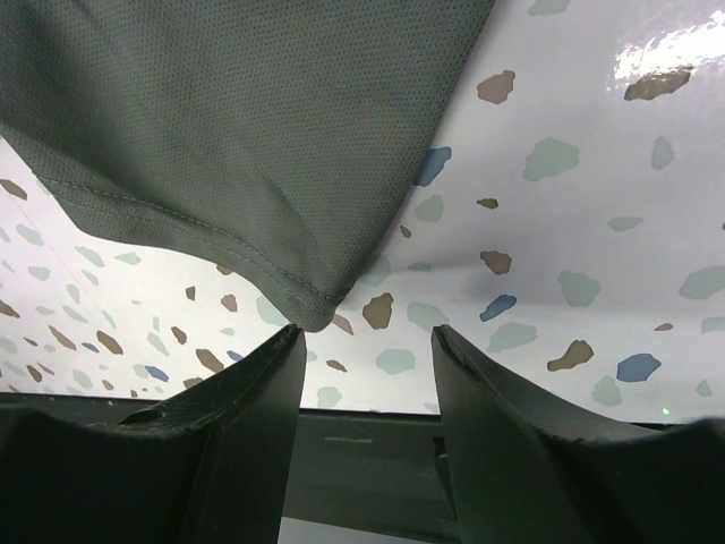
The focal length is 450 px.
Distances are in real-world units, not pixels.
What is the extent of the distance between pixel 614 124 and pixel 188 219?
0.146m

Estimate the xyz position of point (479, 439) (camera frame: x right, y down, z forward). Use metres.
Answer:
(0.021, 0.032, 0.088)

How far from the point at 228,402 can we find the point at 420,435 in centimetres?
15.3

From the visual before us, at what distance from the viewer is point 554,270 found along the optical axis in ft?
0.470

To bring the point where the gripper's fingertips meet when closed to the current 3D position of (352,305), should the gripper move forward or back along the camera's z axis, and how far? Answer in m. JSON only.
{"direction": "forward", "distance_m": 0.031}

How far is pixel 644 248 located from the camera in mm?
130

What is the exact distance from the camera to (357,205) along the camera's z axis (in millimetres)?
148

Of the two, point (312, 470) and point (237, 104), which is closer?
point (237, 104)

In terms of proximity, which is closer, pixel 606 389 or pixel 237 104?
pixel 237 104

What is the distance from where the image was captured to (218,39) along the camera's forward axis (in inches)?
5.17

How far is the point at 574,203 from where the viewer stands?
0.421 ft

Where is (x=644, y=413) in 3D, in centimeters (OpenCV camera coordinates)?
(10.3, 5.1, 16.7)

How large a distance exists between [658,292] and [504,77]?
0.081m

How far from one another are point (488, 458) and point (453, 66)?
0.309ft

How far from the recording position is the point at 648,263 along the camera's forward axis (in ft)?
0.433

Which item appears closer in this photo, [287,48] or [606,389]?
[287,48]

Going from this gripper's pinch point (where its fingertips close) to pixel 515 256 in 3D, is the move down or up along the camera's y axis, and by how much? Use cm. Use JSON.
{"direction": "up", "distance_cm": 2.5}

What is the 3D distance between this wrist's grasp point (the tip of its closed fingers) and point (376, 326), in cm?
3.4

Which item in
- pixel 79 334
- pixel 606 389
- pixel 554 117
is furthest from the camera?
pixel 79 334

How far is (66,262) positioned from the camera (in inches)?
8.78

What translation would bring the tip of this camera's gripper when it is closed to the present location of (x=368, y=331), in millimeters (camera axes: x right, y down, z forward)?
(0, 4, 37)

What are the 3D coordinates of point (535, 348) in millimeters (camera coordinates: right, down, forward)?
(61, 26, 165)

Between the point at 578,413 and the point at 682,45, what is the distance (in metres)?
0.086

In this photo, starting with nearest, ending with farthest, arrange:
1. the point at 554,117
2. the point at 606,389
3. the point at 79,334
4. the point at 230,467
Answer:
1. the point at 230,467
2. the point at 554,117
3. the point at 606,389
4. the point at 79,334

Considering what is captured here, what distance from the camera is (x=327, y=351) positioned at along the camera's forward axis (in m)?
0.203

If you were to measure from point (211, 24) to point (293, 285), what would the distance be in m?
0.087

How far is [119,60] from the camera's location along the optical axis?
141 millimetres
